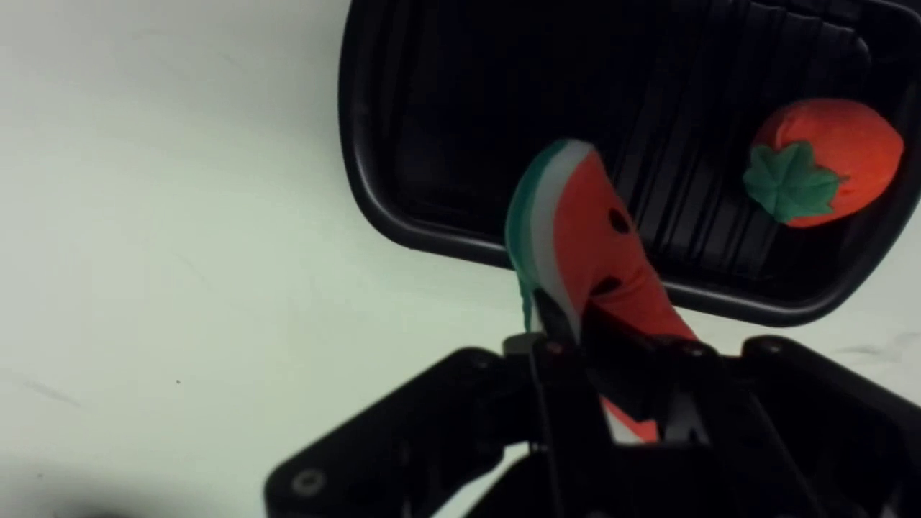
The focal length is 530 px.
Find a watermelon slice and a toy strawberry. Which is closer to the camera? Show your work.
Watermelon slice: pixel (593, 223), depth ≈ 16.7 cm
Toy strawberry: pixel (849, 162), depth ≈ 20.5 cm
Compare the depths: 16.7 < 20.5
Answer: watermelon slice
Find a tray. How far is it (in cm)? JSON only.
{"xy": [432, 241], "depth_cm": 23.5}
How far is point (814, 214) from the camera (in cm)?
22.2
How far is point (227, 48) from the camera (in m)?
0.238
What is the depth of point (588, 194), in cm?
16.9
